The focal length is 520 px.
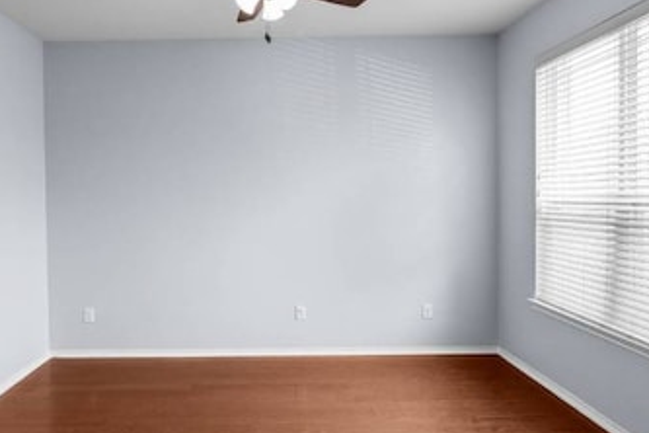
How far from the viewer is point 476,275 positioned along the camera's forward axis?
451 cm

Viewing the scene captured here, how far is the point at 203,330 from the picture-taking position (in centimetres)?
433

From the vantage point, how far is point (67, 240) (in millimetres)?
4192

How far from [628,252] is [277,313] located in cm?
254

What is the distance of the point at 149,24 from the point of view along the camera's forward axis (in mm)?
3729

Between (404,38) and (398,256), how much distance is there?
1806 millimetres

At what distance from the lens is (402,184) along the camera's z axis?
174 inches

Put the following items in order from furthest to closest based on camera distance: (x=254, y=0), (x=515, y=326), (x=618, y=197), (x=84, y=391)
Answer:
(x=515, y=326)
(x=84, y=391)
(x=618, y=197)
(x=254, y=0)

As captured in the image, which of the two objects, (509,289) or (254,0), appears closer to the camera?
(254,0)

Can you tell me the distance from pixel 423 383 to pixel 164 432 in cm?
180

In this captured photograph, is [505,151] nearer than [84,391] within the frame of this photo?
No

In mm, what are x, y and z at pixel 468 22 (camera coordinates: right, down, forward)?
(1068, -1481, 4032)

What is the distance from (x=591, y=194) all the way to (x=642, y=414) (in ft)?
3.87

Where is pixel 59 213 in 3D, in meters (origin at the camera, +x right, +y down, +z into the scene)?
(-2.23, -0.03, 4.17)

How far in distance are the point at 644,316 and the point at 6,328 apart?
3925 mm

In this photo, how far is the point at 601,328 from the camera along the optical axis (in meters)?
3.08

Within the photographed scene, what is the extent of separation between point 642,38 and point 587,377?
6.25 feet

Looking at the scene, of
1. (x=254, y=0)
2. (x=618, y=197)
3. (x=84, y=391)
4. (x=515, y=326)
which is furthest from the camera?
(x=515, y=326)

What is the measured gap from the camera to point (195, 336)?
170 inches

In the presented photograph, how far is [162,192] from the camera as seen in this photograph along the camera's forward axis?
4.24 metres

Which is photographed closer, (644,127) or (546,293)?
(644,127)

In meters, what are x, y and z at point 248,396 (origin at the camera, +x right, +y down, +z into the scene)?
(-0.52, 1.18, 3.49)

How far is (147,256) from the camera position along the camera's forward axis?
4.26m
